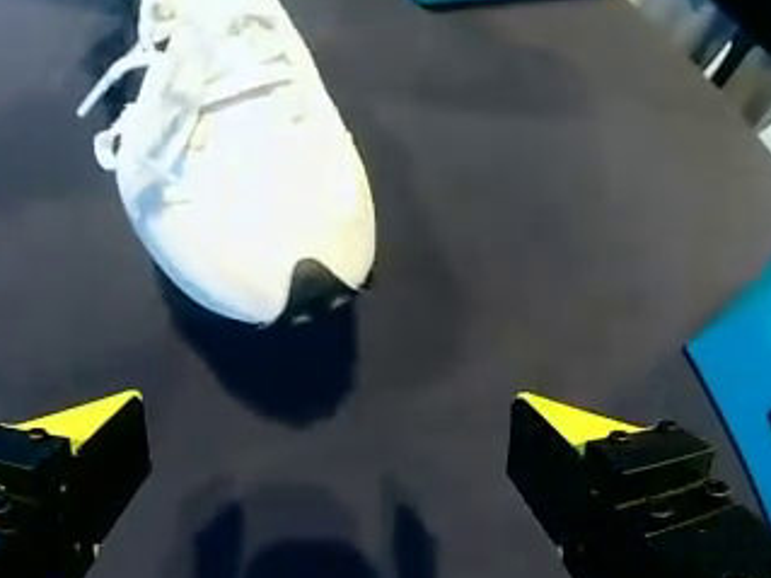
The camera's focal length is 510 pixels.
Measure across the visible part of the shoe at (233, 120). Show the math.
True size ≈ 9.5 cm
Opposite edges: (117, 179), (321, 77)
Size in the image = √((321 - 117)² + (179 - 77)²) = 228 px
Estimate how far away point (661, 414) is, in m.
0.28
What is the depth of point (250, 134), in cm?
18.0
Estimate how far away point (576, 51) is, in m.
0.48
